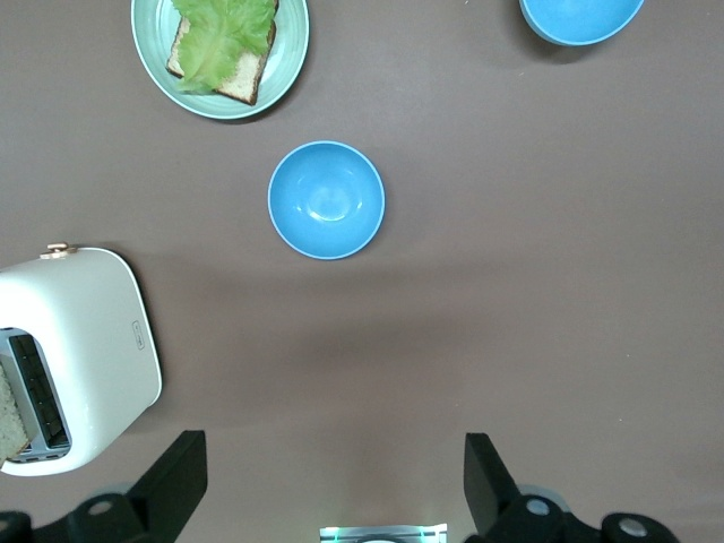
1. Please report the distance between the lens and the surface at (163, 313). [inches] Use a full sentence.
The depth of the surface at (163, 313) is 23.3 in.
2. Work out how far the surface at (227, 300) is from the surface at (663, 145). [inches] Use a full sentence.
The straight-line distance between the surface at (227, 300) and the surface at (663, 145) is 22.9 in.
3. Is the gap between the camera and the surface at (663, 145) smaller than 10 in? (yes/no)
no
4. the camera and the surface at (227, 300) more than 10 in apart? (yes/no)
yes
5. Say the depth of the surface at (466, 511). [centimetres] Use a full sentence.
Seen from the camera, the surface at (466, 511) lies at a depth of 65.3 cm.
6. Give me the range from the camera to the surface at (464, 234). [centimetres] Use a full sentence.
The estimated depth of the surface at (464, 234) from the camera is 55.8 cm.
